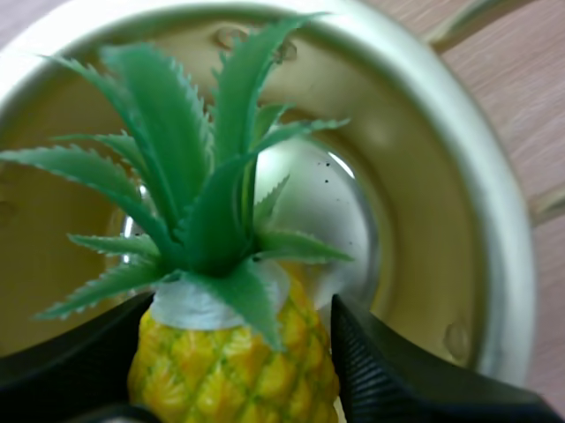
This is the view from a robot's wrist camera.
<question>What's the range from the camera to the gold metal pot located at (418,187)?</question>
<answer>10.7 centimetres.</answer>
